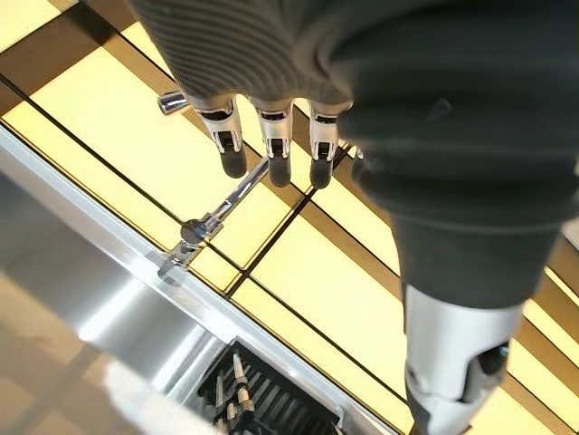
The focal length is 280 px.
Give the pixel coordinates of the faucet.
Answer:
[209,222]

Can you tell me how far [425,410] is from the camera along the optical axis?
7.5 centimetres

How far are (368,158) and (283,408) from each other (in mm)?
559

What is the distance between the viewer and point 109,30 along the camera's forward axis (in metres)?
0.748

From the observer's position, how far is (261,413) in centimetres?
49.4

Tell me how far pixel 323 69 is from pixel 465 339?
0.226ft

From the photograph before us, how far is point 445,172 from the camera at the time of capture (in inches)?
2.03

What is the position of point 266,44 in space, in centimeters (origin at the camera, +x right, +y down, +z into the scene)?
(-0.7, -4.2, 6.3)

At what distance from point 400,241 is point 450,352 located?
2.9 centimetres

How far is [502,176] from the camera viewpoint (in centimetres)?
4.8

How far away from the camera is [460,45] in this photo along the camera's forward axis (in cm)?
4.2

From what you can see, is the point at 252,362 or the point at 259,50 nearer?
the point at 259,50

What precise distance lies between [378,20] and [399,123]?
0.016 m

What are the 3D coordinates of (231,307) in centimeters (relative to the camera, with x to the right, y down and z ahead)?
(-13.2, 15.1, 57.7)

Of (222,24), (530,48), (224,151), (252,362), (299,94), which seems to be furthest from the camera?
(252,362)

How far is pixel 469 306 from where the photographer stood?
6.1 centimetres

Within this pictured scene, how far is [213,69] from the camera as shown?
7.5cm

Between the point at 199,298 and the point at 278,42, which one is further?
the point at 199,298
